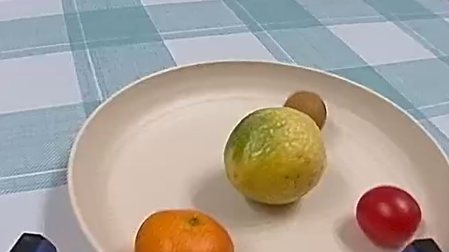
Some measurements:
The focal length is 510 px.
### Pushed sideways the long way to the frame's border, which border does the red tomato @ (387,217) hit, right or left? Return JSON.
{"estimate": "left"}

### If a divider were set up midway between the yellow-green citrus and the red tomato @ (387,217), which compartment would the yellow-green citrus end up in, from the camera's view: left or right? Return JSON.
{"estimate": "left"}

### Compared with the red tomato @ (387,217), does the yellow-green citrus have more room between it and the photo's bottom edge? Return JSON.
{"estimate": "yes"}

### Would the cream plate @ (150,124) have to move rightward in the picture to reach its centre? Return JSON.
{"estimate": "yes"}

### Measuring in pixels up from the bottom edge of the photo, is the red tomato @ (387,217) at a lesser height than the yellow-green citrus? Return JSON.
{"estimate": "yes"}

